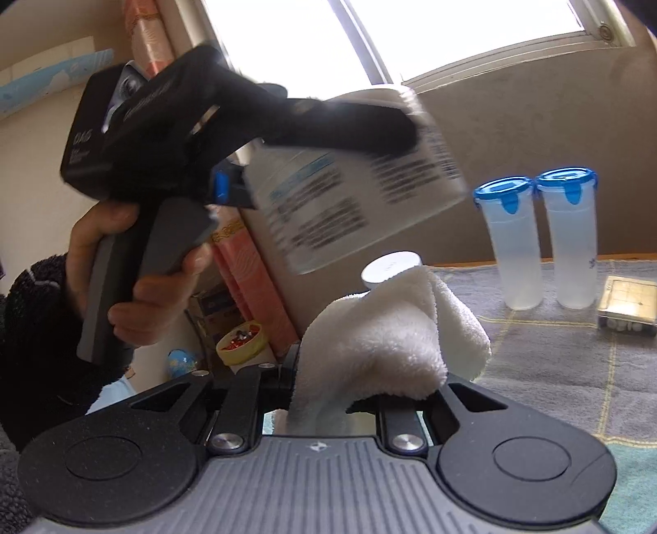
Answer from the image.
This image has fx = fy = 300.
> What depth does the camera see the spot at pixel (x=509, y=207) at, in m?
0.291m.
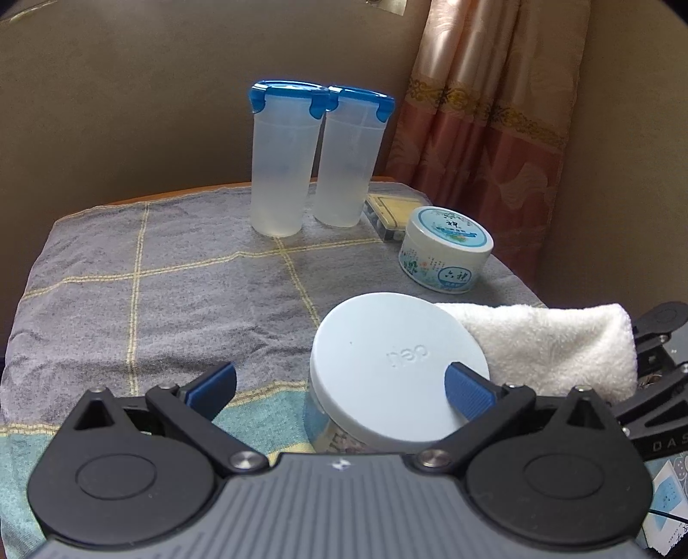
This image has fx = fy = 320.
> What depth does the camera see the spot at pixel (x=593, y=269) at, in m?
0.843m.
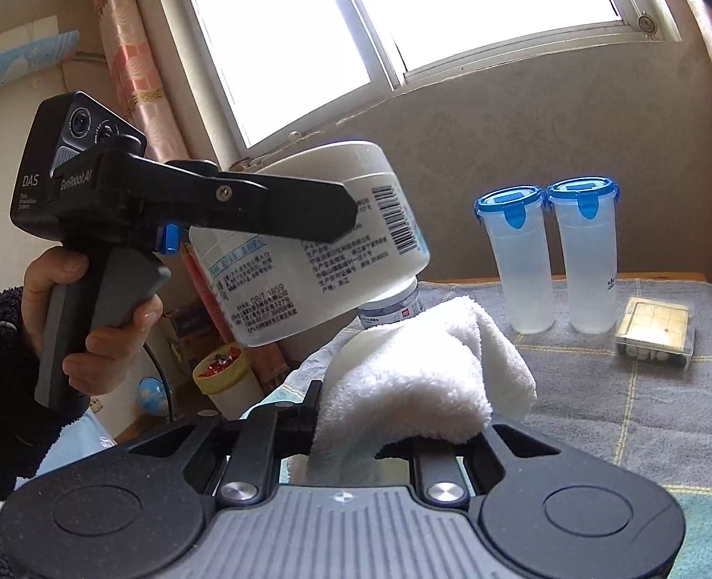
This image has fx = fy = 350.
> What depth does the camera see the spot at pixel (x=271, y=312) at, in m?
0.117m.
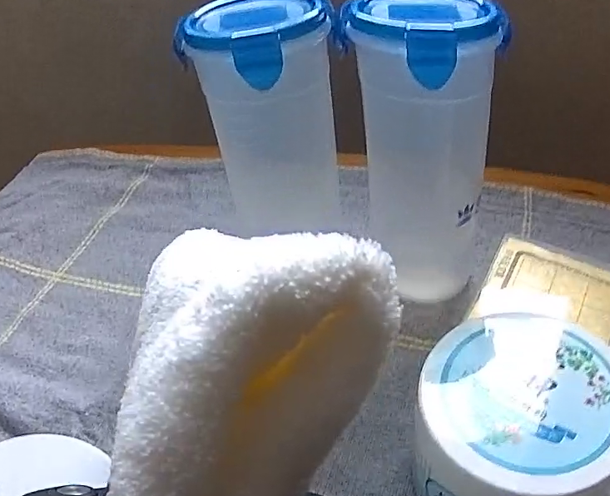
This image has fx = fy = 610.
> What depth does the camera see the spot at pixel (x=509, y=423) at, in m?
0.228m.
